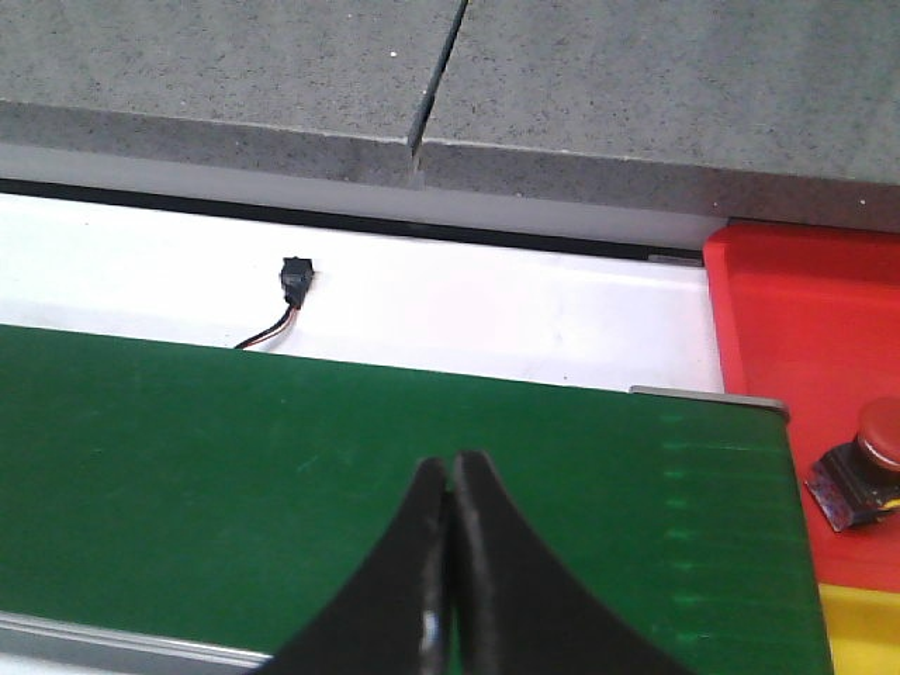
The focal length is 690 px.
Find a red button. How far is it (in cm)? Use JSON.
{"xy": [879, 415], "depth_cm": 34.2}
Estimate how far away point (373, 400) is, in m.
0.357
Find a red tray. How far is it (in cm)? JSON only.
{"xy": [805, 296], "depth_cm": 49.7}
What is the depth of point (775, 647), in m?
0.280
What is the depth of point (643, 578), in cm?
29.8
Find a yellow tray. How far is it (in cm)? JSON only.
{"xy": [861, 618], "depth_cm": 33.5}
